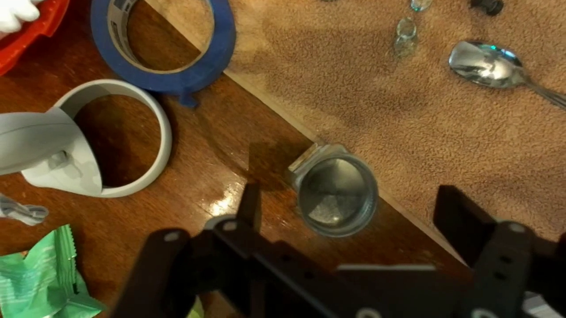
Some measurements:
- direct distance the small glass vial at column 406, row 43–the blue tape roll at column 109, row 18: 245 millimeters
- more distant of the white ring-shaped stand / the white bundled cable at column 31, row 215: The white ring-shaped stand
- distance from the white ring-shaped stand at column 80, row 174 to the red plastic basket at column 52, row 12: 114 millimeters
